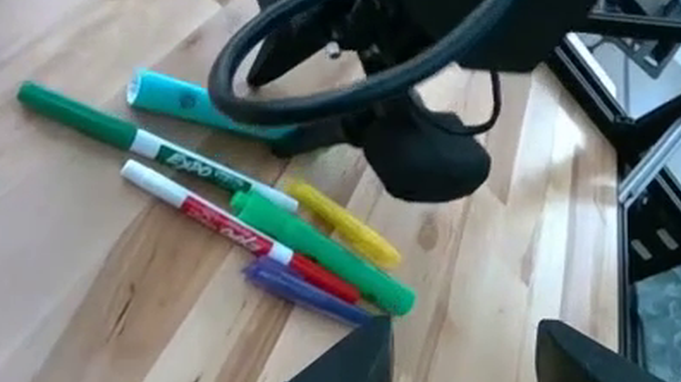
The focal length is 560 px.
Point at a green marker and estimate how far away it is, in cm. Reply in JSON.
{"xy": [117, 133], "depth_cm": 25.8}
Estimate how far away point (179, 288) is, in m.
0.26
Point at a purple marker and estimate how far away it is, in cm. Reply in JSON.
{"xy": [270, 274], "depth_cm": 28.9}
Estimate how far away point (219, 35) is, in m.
0.34
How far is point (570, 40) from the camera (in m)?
0.73
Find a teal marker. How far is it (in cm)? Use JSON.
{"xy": [159, 93], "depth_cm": 27.4}
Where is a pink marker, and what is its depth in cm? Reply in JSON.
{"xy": [202, 210], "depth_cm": 27.5}
